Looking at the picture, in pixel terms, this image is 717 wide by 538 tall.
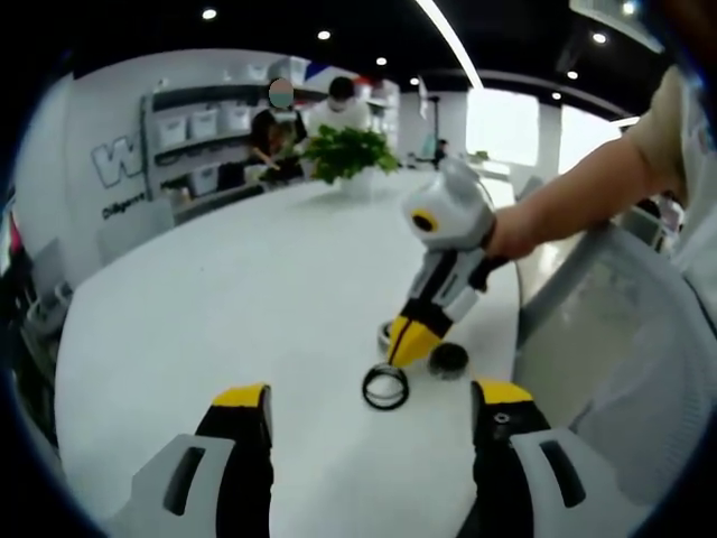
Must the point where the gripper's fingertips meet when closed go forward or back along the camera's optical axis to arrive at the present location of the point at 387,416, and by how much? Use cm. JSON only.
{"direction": "forward", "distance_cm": 8.0}

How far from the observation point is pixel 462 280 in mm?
198

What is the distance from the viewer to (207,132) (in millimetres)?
1456

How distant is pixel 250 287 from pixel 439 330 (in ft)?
1.073

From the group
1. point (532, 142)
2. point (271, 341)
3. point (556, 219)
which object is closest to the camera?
point (556, 219)

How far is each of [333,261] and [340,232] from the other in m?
0.154

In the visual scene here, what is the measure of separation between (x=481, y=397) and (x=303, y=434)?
6.68 inches

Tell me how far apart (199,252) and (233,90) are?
221.6 centimetres

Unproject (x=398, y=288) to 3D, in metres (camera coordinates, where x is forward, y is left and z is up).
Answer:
(0.373, -0.050, -0.021)

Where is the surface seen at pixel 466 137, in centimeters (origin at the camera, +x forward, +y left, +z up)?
(406.6, -209.9, 288.7)

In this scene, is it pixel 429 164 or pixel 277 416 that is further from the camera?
pixel 429 164

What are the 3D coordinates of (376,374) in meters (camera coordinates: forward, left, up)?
(0.236, -0.011, -0.105)

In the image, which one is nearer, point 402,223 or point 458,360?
point 458,360

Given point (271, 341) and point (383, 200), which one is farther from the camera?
point (383, 200)

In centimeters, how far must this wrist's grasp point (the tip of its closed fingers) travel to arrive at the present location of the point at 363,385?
12.1

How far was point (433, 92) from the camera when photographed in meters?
3.954

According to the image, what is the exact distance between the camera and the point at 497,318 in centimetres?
30.1

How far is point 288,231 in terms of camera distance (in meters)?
0.615

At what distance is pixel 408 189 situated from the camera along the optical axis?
40.81 inches

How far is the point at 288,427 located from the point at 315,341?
11.7 cm

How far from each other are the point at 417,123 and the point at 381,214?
179.03 inches

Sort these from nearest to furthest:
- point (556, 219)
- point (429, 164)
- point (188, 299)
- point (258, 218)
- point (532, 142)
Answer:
point (556, 219) < point (188, 299) < point (258, 218) < point (429, 164) < point (532, 142)

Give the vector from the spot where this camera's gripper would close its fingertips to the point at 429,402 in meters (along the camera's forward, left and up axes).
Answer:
(0.089, -0.059, -0.067)

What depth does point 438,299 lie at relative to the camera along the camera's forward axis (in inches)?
8.13

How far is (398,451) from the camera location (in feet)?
0.537

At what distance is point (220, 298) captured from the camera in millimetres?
357

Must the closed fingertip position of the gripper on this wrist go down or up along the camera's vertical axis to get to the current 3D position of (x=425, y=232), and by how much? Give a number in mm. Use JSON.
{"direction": "up", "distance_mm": 101}
